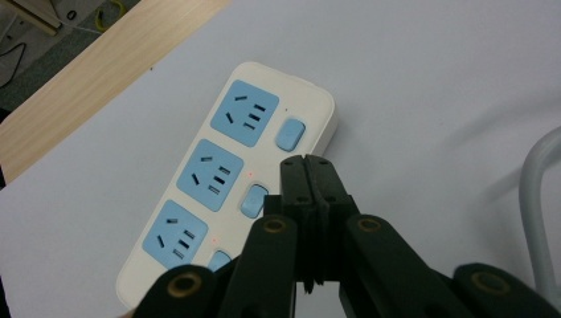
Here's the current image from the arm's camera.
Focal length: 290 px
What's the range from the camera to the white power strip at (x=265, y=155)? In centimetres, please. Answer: 16.2cm
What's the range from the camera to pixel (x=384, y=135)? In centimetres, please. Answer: 17.6cm
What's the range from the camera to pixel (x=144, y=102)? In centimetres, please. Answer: 23.1cm
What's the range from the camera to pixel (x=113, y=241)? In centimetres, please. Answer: 21.1cm
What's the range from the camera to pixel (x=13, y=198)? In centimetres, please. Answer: 24.7cm
